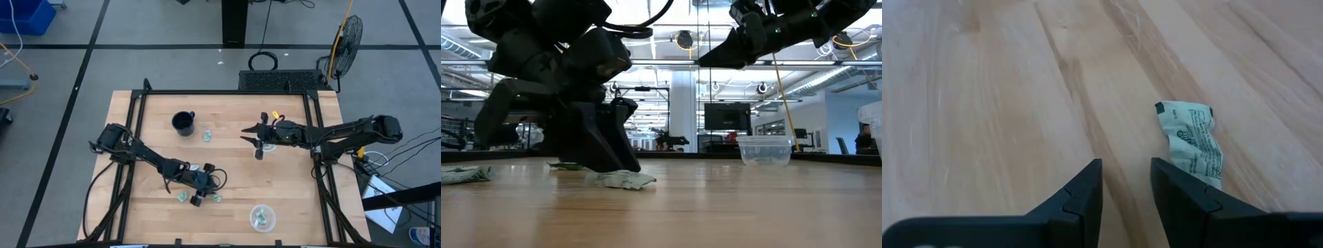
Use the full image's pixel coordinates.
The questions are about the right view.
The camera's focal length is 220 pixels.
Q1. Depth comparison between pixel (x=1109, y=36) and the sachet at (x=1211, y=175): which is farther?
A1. Pixel (x=1109, y=36) is farther.

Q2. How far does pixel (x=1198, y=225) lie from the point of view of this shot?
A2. Roughly 6.3 centimetres.

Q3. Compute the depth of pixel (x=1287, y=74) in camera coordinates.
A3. 11.5 centimetres.

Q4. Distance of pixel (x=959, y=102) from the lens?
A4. I'd say 13.8 centimetres.

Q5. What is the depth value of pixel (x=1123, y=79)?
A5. The camera is 12.7 centimetres from pixel (x=1123, y=79).

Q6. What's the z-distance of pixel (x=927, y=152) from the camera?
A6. Around 12.7 centimetres.

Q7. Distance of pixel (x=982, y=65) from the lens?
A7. Somewhere near 14.7 centimetres.

